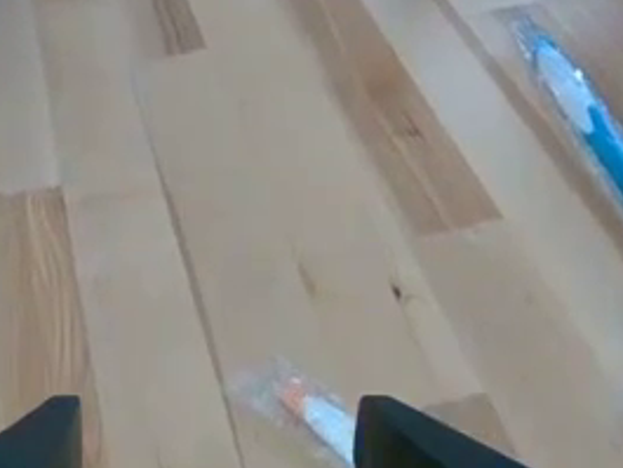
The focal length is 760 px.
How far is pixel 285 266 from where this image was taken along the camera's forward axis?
1.022 feet

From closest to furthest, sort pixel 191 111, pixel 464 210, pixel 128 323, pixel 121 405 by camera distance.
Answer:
pixel 121 405 → pixel 128 323 → pixel 464 210 → pixel 191 111

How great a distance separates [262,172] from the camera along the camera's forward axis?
34.8 centimetres

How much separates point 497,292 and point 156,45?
0.220m

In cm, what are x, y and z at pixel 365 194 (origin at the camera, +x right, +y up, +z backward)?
(2.2, 1.7, -34.2)

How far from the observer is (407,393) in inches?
10.88

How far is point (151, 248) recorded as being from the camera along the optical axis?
0.314m

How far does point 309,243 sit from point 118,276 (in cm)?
8.0

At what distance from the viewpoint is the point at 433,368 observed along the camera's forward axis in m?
0.284

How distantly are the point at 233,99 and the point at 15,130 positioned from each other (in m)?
0.109

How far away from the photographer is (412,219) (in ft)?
1.093

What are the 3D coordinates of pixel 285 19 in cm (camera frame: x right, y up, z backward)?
(-1.6, 11.5, -42.7)

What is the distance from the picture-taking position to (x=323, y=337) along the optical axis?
0.290 m

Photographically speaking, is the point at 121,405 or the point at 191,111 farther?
the point at 191,111

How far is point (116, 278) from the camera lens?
11.90 inches

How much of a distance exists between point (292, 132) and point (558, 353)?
15.2 cm

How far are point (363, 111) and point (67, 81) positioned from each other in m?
0.151

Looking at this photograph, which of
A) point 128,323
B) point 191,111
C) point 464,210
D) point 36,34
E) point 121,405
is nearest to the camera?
point 121,405

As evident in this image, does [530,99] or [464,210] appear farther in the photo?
[530,99]

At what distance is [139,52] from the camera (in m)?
0.404

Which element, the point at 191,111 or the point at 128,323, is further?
the point at 191,111

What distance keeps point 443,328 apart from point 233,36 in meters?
0.206

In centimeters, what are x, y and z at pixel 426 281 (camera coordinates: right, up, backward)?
(4.3, -1.9, -31.1)
